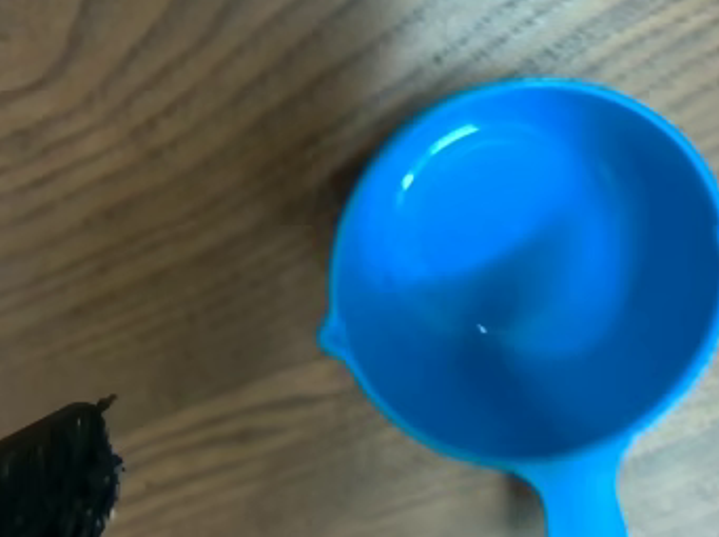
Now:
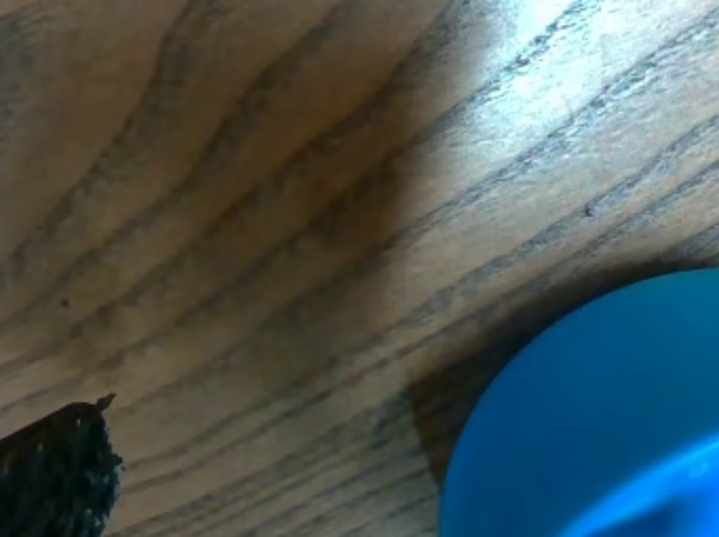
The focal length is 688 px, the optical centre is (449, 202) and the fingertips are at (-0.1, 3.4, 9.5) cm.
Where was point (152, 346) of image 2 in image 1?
[180, 143]
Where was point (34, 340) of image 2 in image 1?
[110, 138]
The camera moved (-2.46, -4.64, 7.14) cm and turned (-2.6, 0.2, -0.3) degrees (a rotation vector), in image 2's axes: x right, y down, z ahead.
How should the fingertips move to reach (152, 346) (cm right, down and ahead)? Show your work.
Match in image 1: (180, 143)
Lens distortion: small
Corrected for the turn = (180, 143) rotated by (2.6, -0.2, 0.3) degrees = (176, 110)
Disparity in y = 110 - 346 = -236 px
Pixels from centre = 110 - 202 = -92 px
Depth = (focal length · move down - pixels from centre · move ahead) / disparity = (688 · (-4.64) - (-92) · 7.14) / (-236) = (-3192.32 - (-656.88)) / (-236) = -2535.44 / (-236) = 10.7 cm
Right of the camera = (x - centre x) · depth / focal length = (152 - 449) · 10.7 / 688 = -4.6 cm
Down from the camera = (y - centre y) · depth / focal length = (346 - 202) · 10.7 / 688 = 2.2 cm
Offset = (right, down, depth) - fingertips = (-4.6, 2.2, 10.7) - (-0.1, 3.4, 9.5) = (-4.5, -1.2, 1.2) cm
If I closed now, would that point be between the fingertips? no
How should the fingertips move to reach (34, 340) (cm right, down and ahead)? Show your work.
Match in image 1: (110, 138)
Lens distortion: small
Corrected for the turn = (110, 138) rotated by (2.6, -0.2, 0.3) degrees = (106, 104)
Disparity in y = 104 - 340 = -236 px
Pixels from centre = 104 - 202 = -98 px
Depth = (focal length · move down - pixels from centre · move ahead) / disparity = (688 · (-4.64) - (-98) · 7.14) / (-236) = (-3192.32 - (-699.72)) / (-236) = -2492.6 / (-236) = 10.6 cm
Right of the camera = (x - centre x) · depth / focal length = (34 - 449) · 10.6 / 688 = -6.4 cm
Down from the camera = (y - centre y) · depth / focal length = (340 - 202) · 10.6 / 688 = 2.1 cm
Offset = (right, down, depth) - fingertips = (-6.4, 2.1, 10.6) - (-0.1, 3.4, 9.5) = (-6.3, -1.3, 1.1) cm
If I closed now, would that point be between the fingertips? no
